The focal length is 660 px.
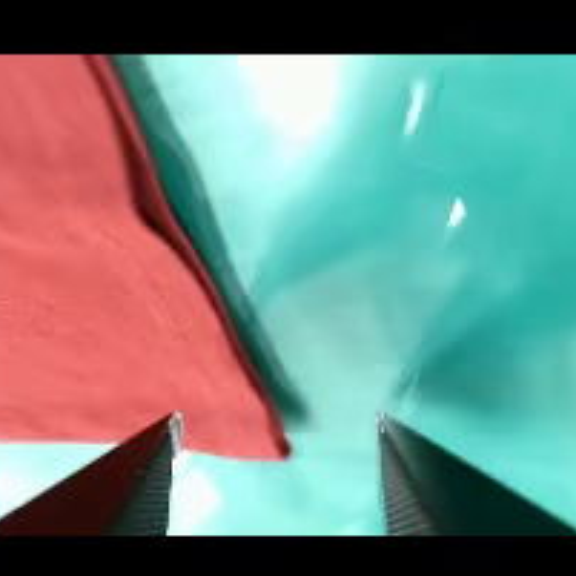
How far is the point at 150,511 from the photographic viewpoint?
0.137 m

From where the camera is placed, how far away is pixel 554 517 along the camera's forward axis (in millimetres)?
111

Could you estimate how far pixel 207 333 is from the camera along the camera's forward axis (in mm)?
177

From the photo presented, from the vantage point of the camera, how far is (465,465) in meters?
0.131

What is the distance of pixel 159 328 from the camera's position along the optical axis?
0.180 meters

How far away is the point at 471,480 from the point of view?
0.406 ft

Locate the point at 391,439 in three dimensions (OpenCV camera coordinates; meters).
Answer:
(0.023, 0.034, 0.147)

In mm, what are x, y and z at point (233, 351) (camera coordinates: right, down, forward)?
(-15, 17, 179)

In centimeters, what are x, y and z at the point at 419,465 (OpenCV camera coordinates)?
(2.6, 3.6, 13.1)

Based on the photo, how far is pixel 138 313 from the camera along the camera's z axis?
178mm

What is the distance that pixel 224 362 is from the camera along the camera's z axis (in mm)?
182

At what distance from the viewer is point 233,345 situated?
0.177 m

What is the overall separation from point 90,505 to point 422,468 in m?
0.064

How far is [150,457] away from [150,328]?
0.170ft

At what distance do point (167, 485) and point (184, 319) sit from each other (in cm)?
4.6

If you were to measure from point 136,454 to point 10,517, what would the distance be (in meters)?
0.033
